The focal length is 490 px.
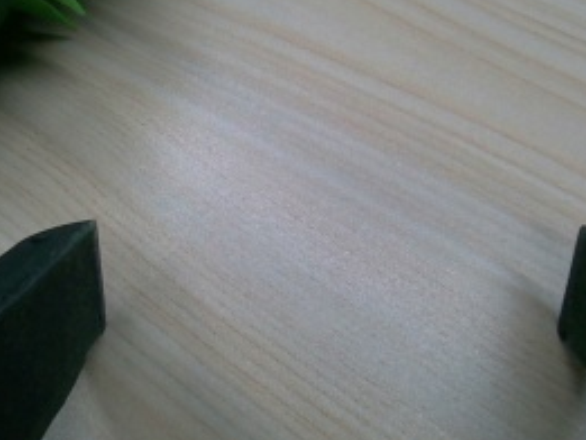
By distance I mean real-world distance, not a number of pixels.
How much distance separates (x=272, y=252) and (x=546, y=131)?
75 millimetres

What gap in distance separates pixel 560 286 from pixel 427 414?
40 mm

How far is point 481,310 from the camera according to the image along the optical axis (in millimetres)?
102

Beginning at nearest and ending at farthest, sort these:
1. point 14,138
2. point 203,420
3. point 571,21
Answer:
point 203,420 → point 14,138 → point 571,21

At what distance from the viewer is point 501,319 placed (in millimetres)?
101

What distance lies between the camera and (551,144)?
0.120m

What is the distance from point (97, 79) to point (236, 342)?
7.8 centimetres

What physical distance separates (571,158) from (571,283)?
4.8 cm

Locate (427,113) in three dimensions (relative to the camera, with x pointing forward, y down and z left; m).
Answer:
(0.123, -0.027, -0.034)

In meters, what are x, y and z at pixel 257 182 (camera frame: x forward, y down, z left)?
(0.113, -0.009, 0.008)

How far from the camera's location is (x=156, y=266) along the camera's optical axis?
0.342ft

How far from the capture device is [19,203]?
0.361 ft

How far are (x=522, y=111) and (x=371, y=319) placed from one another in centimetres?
6.8

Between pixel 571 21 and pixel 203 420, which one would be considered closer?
pixel 203 420

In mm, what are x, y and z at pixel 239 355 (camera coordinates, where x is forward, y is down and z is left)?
(97, 27, 11)

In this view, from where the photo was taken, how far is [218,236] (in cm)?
10.7

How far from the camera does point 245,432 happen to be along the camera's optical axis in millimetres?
91

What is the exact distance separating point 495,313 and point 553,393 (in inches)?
0.70

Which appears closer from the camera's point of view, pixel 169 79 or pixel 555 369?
pixel 555 369

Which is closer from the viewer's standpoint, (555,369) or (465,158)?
(555,369)

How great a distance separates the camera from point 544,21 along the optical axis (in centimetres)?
13.8

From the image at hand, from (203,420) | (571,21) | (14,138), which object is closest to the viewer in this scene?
(203,420)

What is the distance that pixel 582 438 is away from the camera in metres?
0.092
